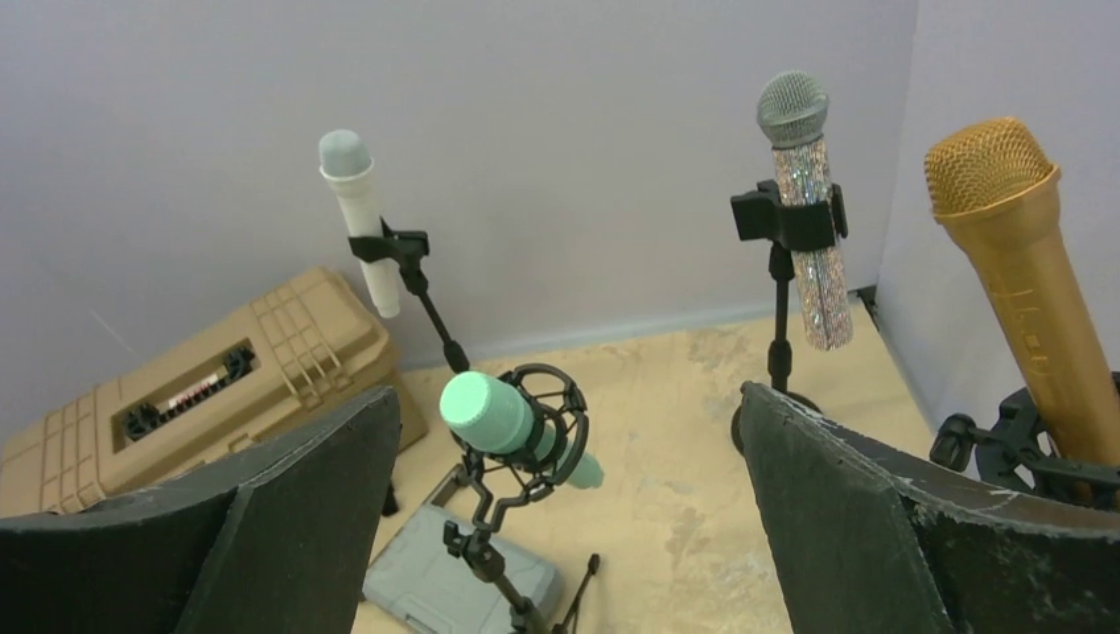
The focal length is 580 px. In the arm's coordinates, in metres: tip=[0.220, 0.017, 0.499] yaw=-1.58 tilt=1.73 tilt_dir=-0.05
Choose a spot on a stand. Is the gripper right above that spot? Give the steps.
Stand: pixel (799, 227)
Where the gripper would land: below the image
Error right in the image ≈ 0.154 m
Error up in the image ≈ 0.300 m
Image right, in the arm's axes = (cos(yaw), sin(yaw)) = (cos(-1.58), sin(-1.58)) = (-0.009, -1.000)
Image up, in the arm's axes = (-sin(yaw), cos(yaw)) = (1.000, -0.009)
Move = error right × image right + error up × image up = 0.154 × (-0.009, -1.000) + 0.300 × (1.000, -0.009) = (0.299, -0.157) m
Target = tip + move = (0.220, 0.017) + (0.299, -0.157) = (0.519, -0.140) m
Distance to move = √(0.299² + (-0.157)²) = 0.338 m
Lined up (within 0.02 m)? 0.338 ≥ 0.02, so no
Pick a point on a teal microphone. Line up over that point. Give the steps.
Teal microphone: pixel (484, 406)
Where the gripper would land: below the image
Error right in the image ≈ -0.077 m
Error up in the image ≈ 0.136 m
Image right, in the arm's axes = (cos(yaw), sin(yaw)) = (cos(-1.58), sin(-1.58)) = (-0.009, -1.000)
Image up, in the arm's axes = (-sin(yaw), cos(yaw)) = (1.000, -0.009)
Move = error right × image right + error up × image up = -0.077 × (-0.009, -1.000) + 0.136 × (1.000, -0.009) = (0.137, 0.076) m
Target = tip + move = (0.220, 0.017) + (0.137, 0.076) = (0.357, 0.093) m
Distance to move = √(0.137² + 0.076²) = 0.157 m
Lined up before the move (within 0.02 m)? 0.157 ≥ 0.02, so no
